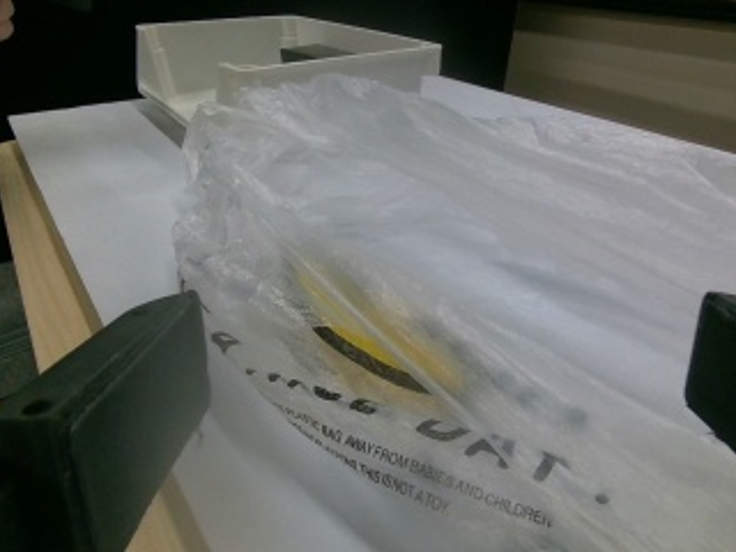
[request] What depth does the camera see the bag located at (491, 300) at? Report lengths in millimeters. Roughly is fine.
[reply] 256 millimeters
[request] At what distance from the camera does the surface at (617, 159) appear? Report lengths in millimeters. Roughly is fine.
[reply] 385 millimeters
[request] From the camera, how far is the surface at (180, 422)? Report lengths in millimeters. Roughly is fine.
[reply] 84 millimeters
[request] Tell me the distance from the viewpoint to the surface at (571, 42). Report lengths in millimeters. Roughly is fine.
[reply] 1545 millimeters
